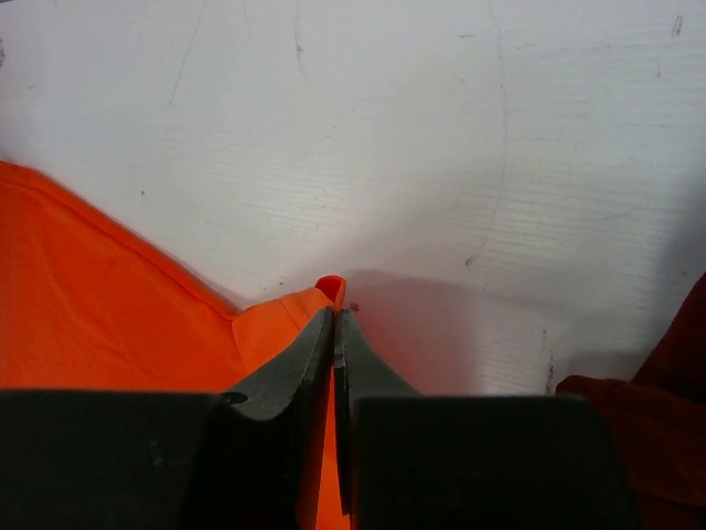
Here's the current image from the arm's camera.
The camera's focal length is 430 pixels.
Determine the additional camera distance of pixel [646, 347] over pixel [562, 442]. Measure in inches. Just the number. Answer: 6.2
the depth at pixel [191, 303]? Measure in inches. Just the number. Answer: 12.5
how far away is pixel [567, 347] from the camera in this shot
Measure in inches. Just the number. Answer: 8.1
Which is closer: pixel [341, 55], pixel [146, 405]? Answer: pixel [146, 405]
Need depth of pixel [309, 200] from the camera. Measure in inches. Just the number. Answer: 10.6
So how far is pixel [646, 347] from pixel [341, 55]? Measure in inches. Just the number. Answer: 8.6
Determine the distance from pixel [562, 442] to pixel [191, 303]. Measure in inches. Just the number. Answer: 12.5
